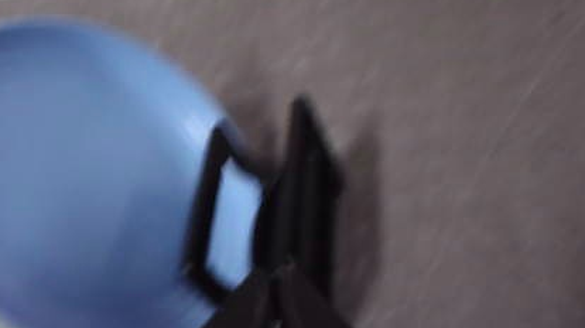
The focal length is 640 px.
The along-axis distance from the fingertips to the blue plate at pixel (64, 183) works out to 20.6 centimeters.
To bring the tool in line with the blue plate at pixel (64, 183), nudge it left.
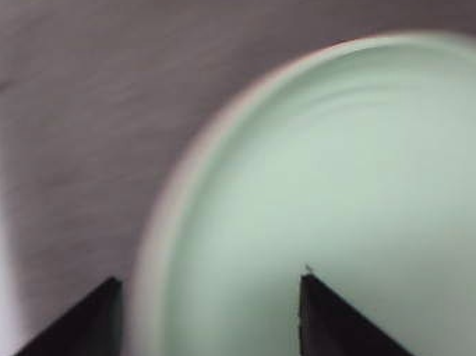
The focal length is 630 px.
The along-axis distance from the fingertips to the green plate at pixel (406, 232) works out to 11.8 centimeters.
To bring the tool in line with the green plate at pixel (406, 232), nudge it right.
